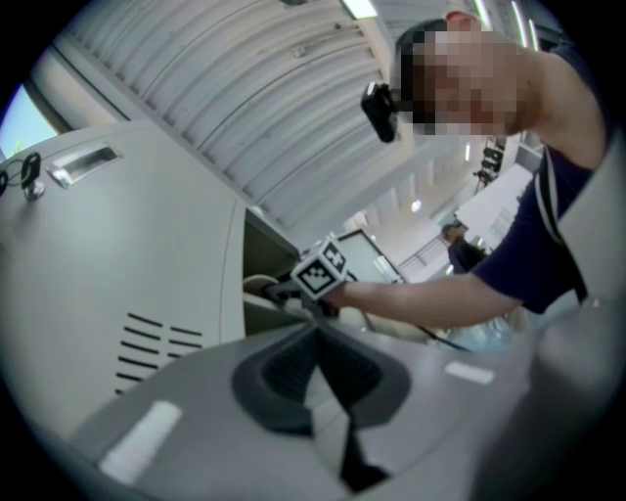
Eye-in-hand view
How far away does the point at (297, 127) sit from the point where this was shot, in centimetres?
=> 107.6 cm
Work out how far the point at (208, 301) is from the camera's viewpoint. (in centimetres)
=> 13.4 cm
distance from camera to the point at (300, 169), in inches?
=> 53.6 in
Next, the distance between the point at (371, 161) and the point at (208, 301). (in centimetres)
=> 192.6 cm
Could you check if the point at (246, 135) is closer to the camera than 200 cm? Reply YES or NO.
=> YES
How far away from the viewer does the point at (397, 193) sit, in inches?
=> 179.1 in
